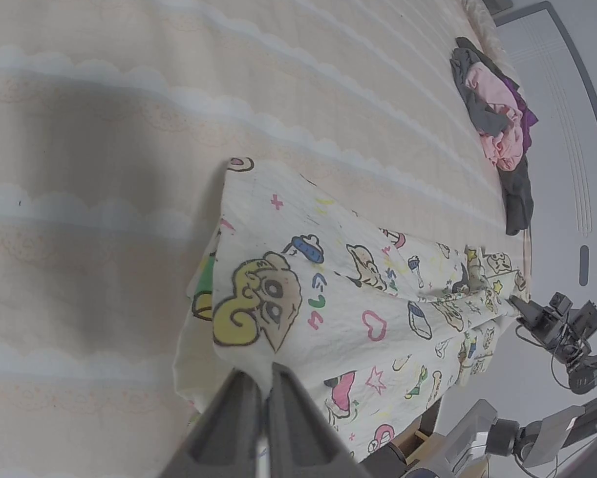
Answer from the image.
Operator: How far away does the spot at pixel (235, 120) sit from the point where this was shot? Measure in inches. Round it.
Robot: About 6 inches.
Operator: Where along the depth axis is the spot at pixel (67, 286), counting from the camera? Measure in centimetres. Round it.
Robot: About 9 centimetres.
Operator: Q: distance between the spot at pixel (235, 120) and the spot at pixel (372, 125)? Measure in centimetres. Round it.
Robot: About 15 centimetres.
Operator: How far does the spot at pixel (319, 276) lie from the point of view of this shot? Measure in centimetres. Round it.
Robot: About 14 centimetres.
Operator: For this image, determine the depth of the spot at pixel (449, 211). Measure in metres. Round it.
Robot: About 0.34 metres.
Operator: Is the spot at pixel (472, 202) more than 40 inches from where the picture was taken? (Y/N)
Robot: N.
